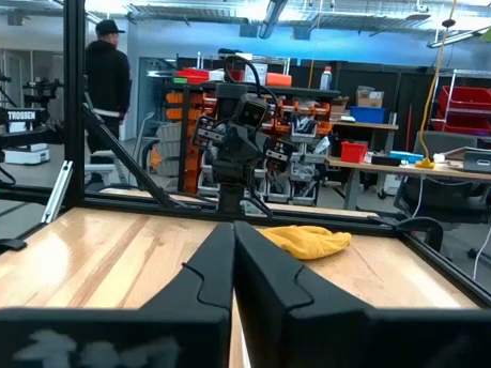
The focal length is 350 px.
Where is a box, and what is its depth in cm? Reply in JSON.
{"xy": [370, 98], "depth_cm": 432.9}
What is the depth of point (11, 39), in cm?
486.3
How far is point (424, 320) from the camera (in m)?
0.034
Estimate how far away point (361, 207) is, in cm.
322.2
